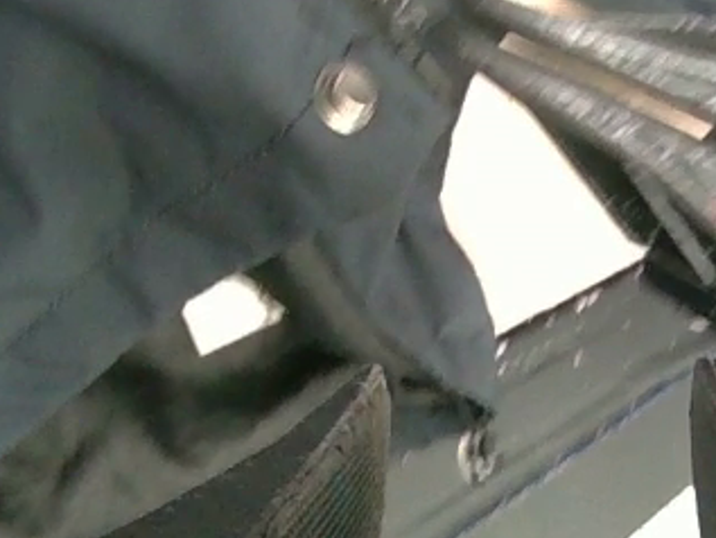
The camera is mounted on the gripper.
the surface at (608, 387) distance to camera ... 453 mm
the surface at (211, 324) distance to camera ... 338 mm
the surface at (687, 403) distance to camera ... 479 mm
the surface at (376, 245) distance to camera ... 339 mm
